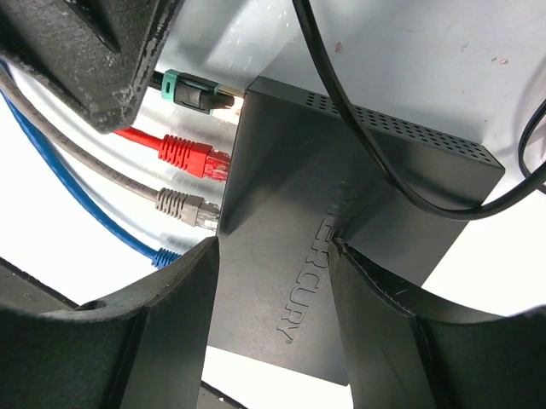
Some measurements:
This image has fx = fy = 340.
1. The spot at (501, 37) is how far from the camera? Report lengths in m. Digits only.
0.121
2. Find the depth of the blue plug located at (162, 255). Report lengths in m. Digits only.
0.192
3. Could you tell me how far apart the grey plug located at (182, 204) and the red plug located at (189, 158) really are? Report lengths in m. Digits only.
0.028
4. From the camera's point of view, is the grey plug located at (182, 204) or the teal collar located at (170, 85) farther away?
grey plug
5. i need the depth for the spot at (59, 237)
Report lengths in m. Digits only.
0.210
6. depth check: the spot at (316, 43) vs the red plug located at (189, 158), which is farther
red plug located at (189, 158)
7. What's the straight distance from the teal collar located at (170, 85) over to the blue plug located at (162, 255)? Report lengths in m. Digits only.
0.100
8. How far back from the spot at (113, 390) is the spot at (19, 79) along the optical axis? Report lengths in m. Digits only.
0.096
